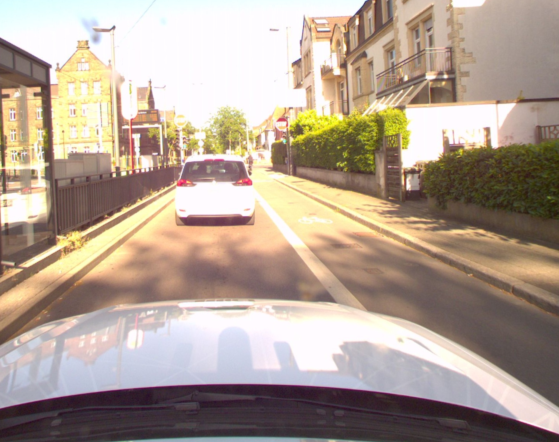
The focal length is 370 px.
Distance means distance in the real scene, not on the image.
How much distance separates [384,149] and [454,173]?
3.68 meters

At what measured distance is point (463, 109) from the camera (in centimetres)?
1182

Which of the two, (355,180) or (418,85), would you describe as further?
(418,85)

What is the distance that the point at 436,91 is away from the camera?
54.2 feet

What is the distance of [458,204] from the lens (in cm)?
828

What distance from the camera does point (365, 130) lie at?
480 inches

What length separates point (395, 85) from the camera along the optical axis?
699 inches

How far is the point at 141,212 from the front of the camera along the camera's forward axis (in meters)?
9.41

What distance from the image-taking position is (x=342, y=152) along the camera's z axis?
14521mm

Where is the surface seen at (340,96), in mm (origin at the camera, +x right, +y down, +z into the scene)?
(4955, -10255, 31131)

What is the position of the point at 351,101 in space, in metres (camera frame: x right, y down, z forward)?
(5.25, -8.96, 28.50)

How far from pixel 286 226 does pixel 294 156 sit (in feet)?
54.2

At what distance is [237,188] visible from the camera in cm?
777

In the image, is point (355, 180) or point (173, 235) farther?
point (355, 180)

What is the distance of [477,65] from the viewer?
15.3 m

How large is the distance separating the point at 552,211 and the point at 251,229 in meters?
4.90

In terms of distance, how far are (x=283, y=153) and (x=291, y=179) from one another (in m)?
8.54

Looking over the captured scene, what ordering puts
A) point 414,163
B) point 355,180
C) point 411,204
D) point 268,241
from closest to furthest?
1. point 268,241
2. point 411,204
3. point 414,163
4. point 355,180

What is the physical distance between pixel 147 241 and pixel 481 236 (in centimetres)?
562

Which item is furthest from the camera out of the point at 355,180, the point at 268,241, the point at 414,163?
the point at 355,180

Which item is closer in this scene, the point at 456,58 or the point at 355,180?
the point at 355,180

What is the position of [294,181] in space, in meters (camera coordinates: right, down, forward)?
(0.70, -2.15, 20.33)

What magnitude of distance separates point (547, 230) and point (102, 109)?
35496 millimetres
